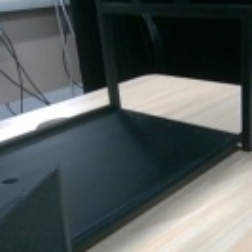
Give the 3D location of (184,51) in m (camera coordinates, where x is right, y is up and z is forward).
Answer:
(0.197, 0.248, 1.393)

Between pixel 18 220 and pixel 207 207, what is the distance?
0.230 m

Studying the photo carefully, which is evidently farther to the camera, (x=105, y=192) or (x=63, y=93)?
(x=63, y=93)

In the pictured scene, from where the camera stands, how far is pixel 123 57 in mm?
1537

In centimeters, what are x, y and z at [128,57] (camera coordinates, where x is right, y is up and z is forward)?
(1.3, 24.6, 154.8)

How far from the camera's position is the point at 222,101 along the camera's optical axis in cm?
52.0

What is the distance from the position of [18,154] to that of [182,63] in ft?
3.500

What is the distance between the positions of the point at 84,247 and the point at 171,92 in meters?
0.359

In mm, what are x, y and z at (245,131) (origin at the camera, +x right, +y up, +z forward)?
(107, -5, 361)

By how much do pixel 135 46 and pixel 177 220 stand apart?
132.0cm

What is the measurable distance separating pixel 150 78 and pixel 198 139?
306 mm

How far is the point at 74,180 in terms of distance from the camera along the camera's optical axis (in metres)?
0.348

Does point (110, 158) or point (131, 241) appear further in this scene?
point (110, 158)

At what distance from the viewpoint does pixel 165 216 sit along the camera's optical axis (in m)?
0.291

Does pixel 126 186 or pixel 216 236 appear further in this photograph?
pixel 126 186

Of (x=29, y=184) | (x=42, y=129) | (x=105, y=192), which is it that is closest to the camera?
(x=29, y=184)

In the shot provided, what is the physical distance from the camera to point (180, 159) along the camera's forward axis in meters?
0.350

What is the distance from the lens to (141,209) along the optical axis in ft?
0.960

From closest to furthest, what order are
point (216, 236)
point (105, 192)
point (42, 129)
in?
point (216, 236), point (105, 192), point (42, 129)

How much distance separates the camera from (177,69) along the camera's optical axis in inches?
56.91

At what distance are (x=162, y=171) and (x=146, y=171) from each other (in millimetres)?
13

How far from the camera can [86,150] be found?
0.403 m

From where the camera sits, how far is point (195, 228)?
0.887 ft
